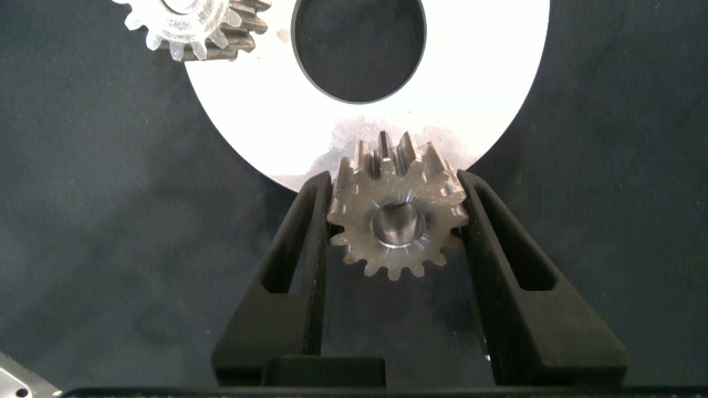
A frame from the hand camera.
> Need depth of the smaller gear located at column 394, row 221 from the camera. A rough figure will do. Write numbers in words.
one hundred eleven millimetres
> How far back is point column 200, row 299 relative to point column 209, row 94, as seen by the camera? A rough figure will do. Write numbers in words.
fifty-one millimetres
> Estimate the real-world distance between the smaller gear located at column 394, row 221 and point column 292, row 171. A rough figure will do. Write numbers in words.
sixty-one millimetres
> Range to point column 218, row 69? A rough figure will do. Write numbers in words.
one hundred thirty-eight millimetres
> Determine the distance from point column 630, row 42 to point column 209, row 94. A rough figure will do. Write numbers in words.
one hundred sixty-two millimetres
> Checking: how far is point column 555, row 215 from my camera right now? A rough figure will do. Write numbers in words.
one hundred sixty-two millimetres
